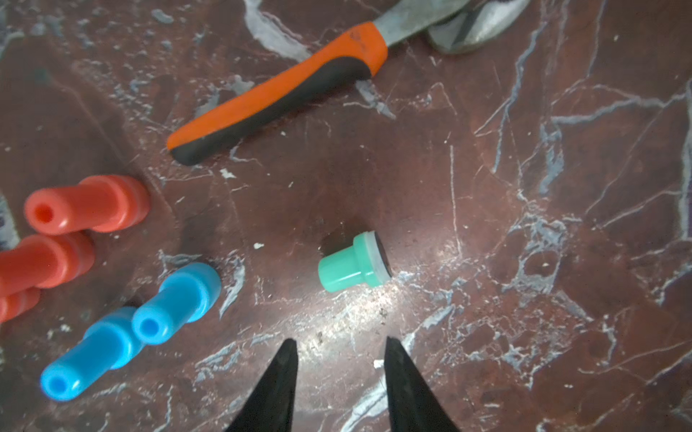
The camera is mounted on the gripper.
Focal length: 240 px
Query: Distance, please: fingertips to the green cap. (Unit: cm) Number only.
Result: 3.6
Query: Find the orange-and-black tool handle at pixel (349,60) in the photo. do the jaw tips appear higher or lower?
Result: lower
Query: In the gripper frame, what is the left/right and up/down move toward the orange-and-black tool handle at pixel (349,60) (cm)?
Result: right: 0.3, then up: 9.6
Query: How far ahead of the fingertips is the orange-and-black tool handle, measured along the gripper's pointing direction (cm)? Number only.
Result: 6.3
